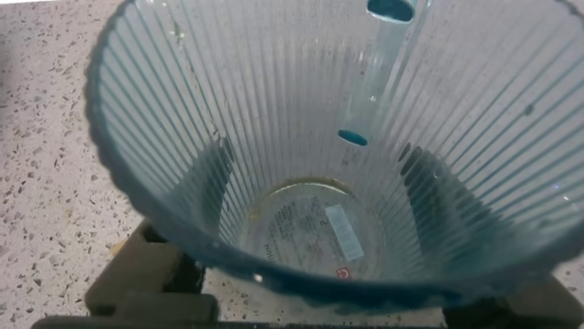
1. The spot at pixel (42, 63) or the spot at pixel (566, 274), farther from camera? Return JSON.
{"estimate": "spot at pixel (42, 63)"}
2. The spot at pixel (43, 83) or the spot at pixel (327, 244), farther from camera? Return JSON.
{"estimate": "spot at pixel (43, 83)"}
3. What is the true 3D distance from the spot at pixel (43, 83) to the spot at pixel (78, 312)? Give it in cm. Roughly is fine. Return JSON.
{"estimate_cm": 14}
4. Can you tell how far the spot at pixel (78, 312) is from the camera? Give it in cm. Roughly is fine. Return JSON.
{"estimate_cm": 14}
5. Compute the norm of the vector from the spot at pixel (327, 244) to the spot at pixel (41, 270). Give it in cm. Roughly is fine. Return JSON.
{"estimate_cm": 14}
